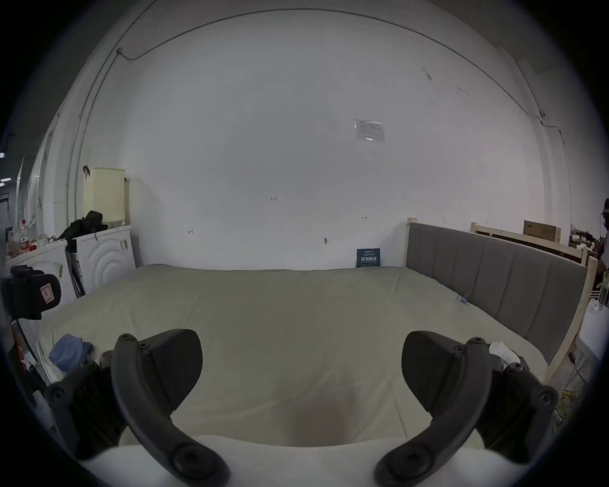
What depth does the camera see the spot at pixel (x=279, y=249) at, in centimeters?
117.5 cm
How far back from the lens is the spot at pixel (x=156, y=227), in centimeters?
112.3 cm
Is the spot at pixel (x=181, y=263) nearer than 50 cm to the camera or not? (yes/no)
No
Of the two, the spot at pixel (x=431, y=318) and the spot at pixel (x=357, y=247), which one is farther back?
The spot at pixel (x=357, y=247)
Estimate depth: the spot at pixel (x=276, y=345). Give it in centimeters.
46.0 cm
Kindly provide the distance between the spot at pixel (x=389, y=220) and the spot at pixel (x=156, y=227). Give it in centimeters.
178.3 cm
